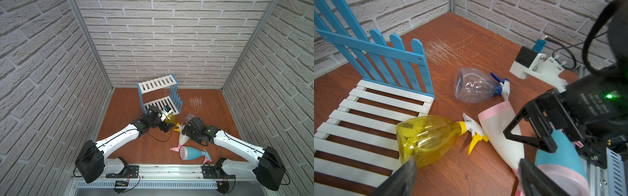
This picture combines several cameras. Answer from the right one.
How far past the fingertips, in the pointing direction, is the yellow bottle at (426, 137), in centimetres? 8.7 cm.
how far sideways is the yellow bottle at (426, 137) from the tool tip
[centimetres] 7.6 cm to the left.
